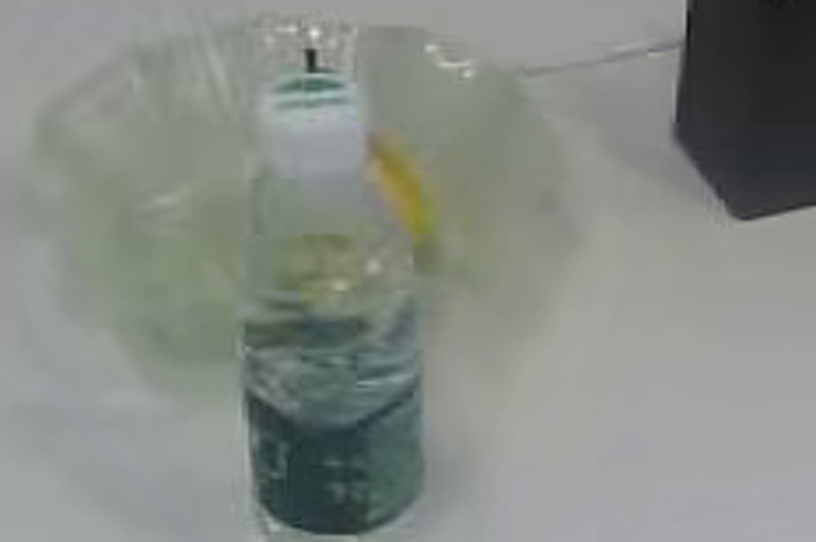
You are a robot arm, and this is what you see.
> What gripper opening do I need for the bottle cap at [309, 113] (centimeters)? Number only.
3.0
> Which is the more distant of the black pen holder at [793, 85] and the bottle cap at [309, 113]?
black pen holder
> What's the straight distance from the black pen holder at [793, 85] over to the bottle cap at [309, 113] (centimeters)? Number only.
29.3
